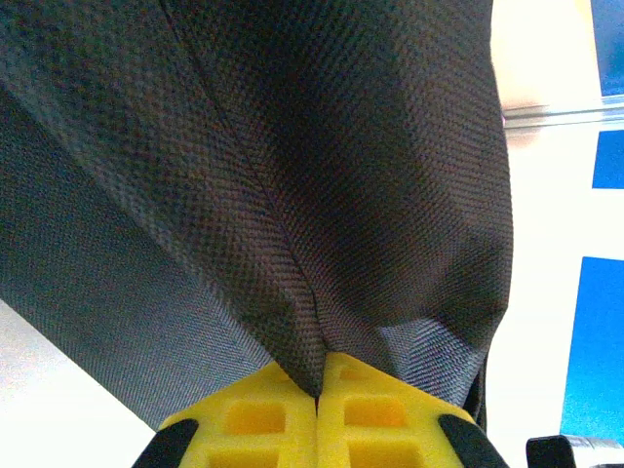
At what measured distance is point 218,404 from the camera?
68 mm

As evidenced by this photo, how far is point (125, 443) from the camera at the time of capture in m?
0.194

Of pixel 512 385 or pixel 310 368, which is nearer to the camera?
pixel 310 368

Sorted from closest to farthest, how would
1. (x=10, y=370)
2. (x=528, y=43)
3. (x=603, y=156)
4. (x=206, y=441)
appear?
(x=206, y=441), (x=10, y=370), (x=528, y=43), (x=603, y=156)

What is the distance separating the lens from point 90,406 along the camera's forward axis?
0.180m

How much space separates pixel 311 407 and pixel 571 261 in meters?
0.694

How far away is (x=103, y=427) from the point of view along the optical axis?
185 mm

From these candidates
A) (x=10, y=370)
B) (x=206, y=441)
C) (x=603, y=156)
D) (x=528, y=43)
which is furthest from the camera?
(x=603, y=156)

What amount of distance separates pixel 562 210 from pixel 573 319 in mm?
179

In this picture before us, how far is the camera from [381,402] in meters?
0.071

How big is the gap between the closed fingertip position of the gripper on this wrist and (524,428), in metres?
0.687

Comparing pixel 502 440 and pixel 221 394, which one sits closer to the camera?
pixel 221 394

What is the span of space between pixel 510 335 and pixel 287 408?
0.695 meters

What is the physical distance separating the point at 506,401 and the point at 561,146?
1.459 ft

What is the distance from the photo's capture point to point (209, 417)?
6.4 centimetres

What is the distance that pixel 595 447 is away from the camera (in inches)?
6.43

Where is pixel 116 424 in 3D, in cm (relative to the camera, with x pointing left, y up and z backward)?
(9.8, -9.6, -19.0)

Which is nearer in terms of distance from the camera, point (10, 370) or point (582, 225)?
point (10, 370)

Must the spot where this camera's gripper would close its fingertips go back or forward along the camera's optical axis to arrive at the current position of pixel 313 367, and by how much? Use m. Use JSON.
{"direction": "back", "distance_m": 0.024}

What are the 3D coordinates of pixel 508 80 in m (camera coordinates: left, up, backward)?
(-0.308, 0.240, -0.597)

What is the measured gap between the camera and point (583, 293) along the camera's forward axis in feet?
1.970

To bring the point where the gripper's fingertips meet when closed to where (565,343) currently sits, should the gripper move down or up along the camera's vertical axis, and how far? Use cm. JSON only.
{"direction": "down", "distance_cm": 14.0}

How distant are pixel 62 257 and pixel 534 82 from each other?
2.228 ft

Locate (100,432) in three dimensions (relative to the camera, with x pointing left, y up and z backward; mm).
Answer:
(103, -97, -185)

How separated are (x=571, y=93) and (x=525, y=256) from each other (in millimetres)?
274

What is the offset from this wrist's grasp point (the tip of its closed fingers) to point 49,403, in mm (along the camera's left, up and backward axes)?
(117, -40, -73)

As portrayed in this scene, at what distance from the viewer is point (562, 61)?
1.747 ft
